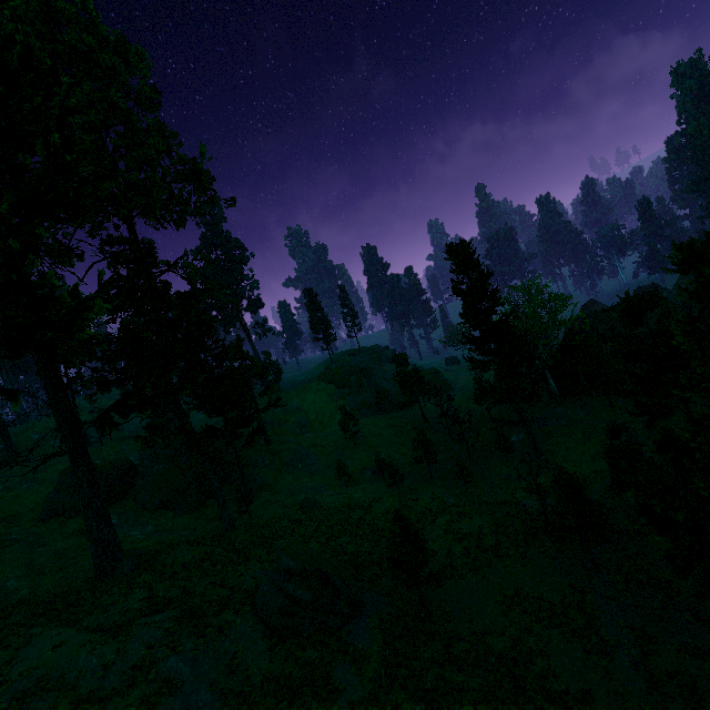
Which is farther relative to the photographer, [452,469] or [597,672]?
[452,469]

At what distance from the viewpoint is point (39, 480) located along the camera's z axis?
4344 cm

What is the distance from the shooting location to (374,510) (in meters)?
34.0

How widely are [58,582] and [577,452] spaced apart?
47.3m

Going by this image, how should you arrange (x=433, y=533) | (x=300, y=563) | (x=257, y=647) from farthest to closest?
(x=433, y=533), (x=300, y=563), (x=257, y=647)

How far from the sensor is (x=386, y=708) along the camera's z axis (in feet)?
49.6

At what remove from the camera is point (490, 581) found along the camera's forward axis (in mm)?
22406

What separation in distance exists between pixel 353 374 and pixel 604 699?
52626 mm

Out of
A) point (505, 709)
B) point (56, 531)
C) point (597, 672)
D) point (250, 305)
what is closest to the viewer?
point (505, 709)

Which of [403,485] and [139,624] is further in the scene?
[403,485]

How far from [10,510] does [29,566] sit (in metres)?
12.7

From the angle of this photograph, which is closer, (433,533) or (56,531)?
(433,533)

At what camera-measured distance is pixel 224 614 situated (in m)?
20.1

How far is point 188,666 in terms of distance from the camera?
55.1 ft

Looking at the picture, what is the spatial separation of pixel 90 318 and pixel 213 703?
21.9 meters

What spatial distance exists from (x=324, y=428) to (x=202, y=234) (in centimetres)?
5156

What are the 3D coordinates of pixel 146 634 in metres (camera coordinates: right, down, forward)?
(-10.52, 14.11, 17.95)

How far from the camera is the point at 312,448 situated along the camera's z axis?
5088cm

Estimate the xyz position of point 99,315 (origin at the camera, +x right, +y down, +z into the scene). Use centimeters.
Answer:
(-1555, -240, 2159)

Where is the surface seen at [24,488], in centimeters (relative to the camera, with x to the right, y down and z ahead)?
(-3937, 1595, 4234)

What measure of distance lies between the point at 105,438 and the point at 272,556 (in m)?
51.4

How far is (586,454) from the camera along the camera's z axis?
35.2m

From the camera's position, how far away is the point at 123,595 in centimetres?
2219
